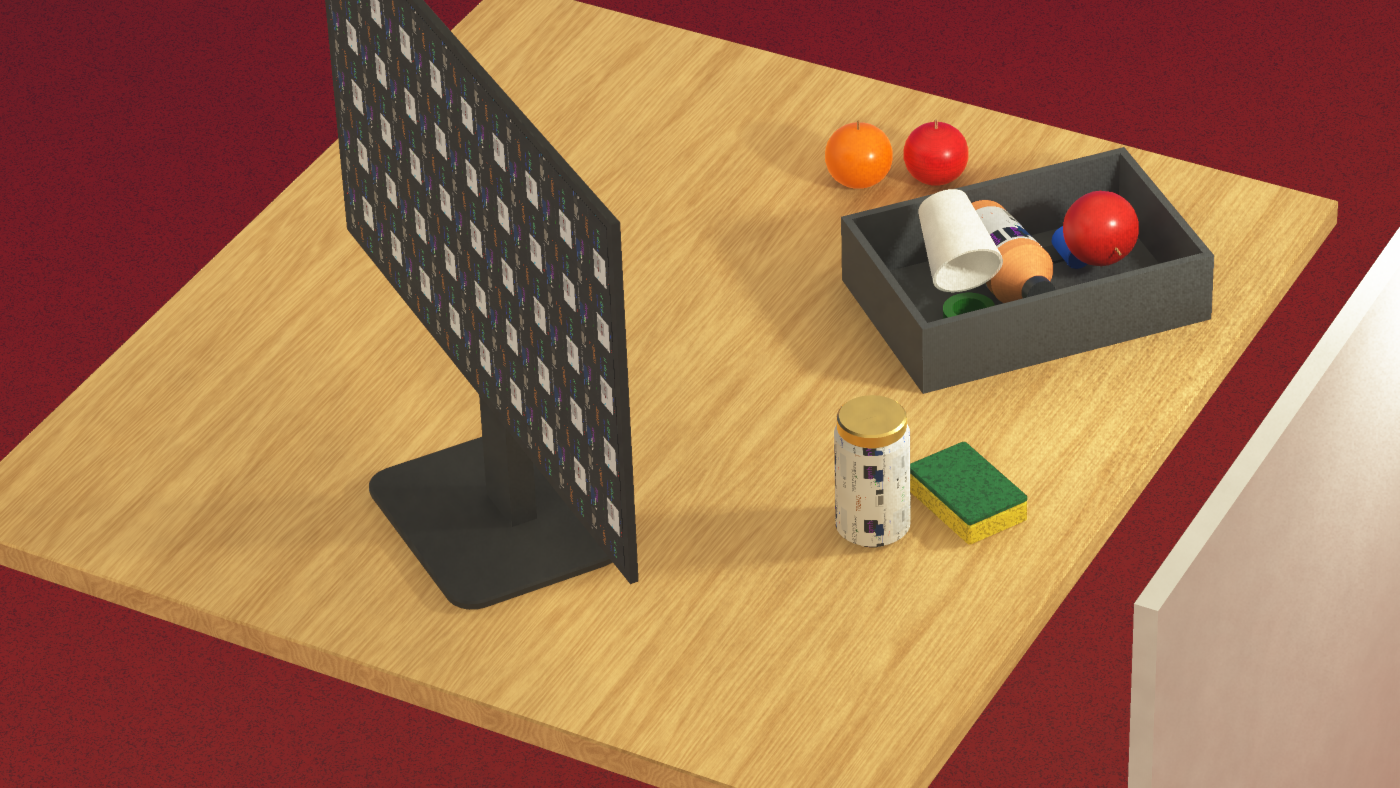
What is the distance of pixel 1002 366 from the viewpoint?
4.293 metres

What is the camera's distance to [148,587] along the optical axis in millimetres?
4084

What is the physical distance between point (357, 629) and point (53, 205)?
1.955 m

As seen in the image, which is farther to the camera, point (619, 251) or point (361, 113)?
point (361, 113)

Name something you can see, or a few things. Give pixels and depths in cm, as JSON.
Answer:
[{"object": "sponge", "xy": [967, 492], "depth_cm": 410.9}, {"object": "jar", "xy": [872, 471], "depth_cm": 403.7}]

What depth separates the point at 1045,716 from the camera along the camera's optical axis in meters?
5.002

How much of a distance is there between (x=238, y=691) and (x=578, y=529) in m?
1.067

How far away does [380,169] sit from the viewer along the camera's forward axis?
412.1 cm

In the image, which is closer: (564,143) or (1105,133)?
(564,143)

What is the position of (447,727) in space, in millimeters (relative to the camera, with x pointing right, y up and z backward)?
(-278, -368, -5019)

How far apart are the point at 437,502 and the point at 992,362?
547 millimetres

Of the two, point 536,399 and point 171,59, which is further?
point 171,59

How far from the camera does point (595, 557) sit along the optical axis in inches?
160.70

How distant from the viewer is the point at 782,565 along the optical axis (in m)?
4.080

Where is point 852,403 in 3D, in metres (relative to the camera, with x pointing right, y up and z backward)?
(0.136, -0.008, -4.055)

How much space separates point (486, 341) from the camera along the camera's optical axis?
3.993 metres

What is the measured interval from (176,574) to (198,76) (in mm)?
2085

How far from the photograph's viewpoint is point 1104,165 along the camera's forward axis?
445.5 centimetres
